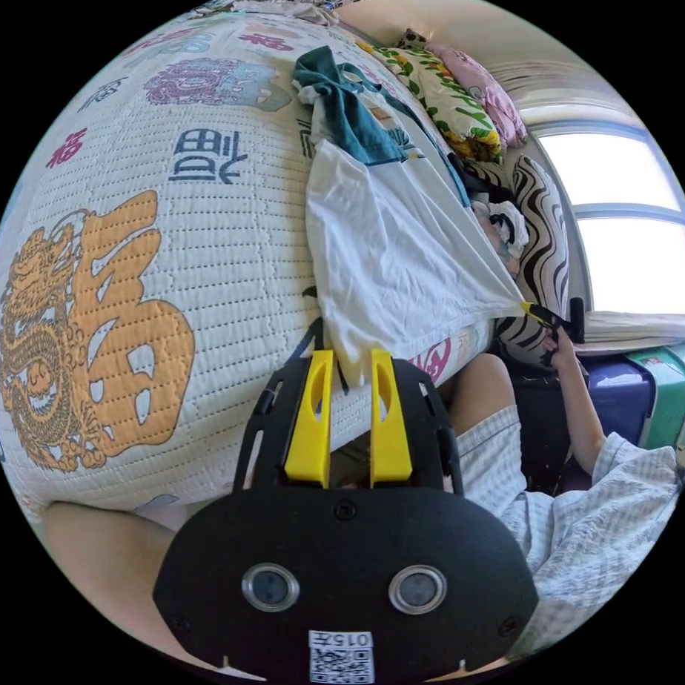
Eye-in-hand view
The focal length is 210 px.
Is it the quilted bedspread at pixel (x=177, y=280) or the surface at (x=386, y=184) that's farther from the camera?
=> the surface at (x=386, y=184)
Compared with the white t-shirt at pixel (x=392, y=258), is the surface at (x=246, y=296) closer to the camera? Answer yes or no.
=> yes
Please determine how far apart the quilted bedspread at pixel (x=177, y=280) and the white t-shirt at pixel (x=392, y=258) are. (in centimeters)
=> 20.2 centimeters
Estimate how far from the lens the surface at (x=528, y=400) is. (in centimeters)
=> 47.7 centimeters
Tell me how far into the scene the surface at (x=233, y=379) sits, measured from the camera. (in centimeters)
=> 12.5 centimeters
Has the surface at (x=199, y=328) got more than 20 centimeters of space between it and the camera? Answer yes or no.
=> no
